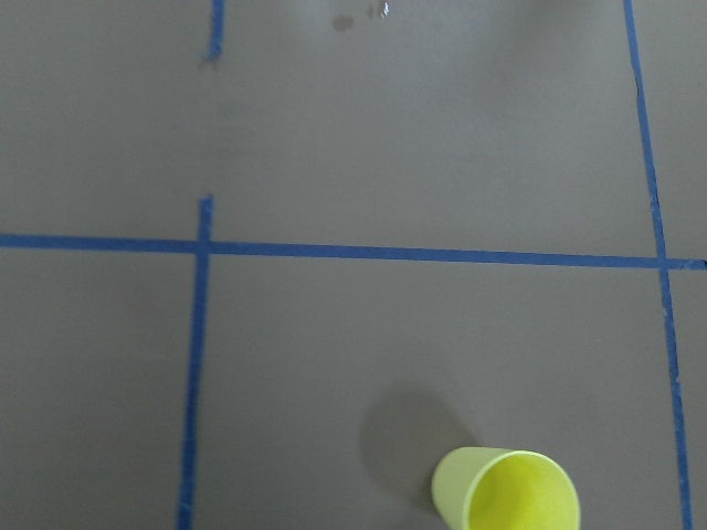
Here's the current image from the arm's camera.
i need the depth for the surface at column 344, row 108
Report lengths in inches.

approx. 16.4 inches

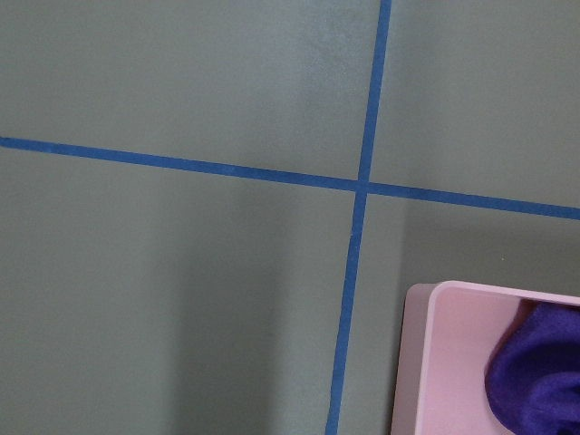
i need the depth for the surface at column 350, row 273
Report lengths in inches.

approx. 14.5 inches

